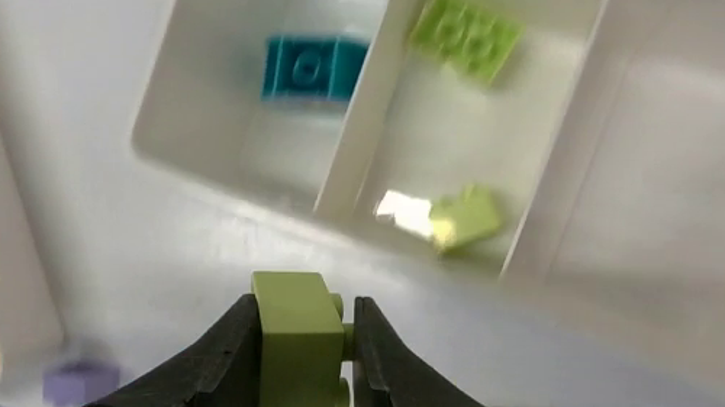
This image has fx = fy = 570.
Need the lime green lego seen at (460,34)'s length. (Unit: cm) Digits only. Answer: 4.8
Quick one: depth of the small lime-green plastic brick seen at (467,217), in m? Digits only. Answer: 0.269
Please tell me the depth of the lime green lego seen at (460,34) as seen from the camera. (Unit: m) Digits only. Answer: 0.279
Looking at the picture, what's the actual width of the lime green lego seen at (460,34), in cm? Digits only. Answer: 3.1
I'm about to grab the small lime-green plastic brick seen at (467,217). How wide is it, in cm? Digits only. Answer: 2.2
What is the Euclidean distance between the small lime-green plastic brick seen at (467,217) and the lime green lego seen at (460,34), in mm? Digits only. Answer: 91
